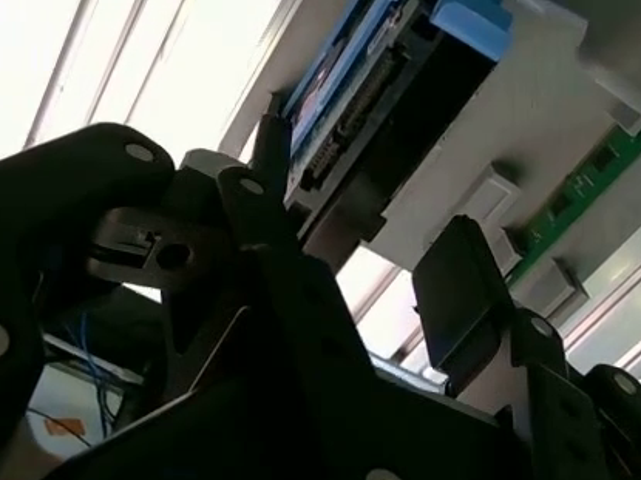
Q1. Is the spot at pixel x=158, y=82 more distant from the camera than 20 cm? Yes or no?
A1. Yes

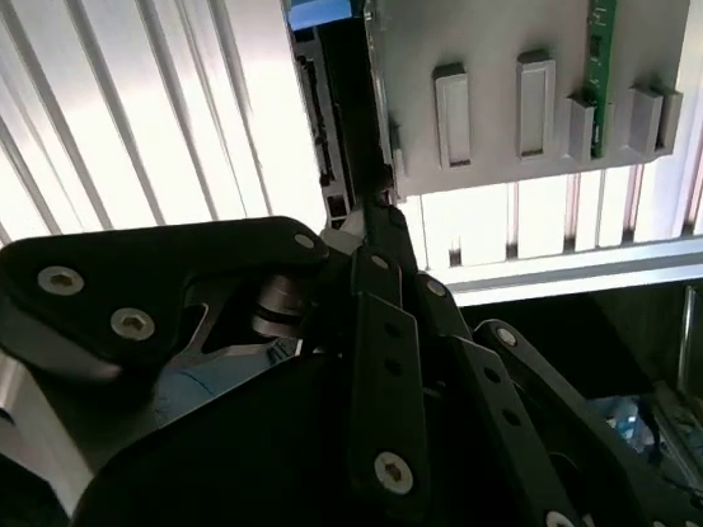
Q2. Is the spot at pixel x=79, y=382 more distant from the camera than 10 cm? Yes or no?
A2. No

